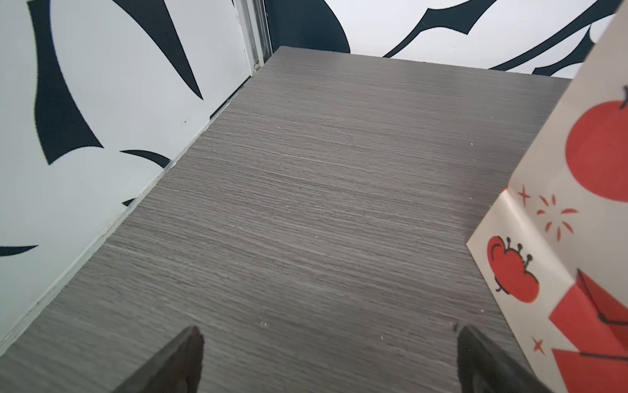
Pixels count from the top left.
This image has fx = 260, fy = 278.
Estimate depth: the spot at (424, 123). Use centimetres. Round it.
28 centimetres
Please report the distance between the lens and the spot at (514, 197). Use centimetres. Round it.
14 centimetres
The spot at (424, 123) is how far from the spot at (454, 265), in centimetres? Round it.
16 centimetres
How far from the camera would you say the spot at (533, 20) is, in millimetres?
317 millimetres
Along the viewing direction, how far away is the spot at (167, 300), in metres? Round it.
0.18 metres
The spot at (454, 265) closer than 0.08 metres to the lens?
no
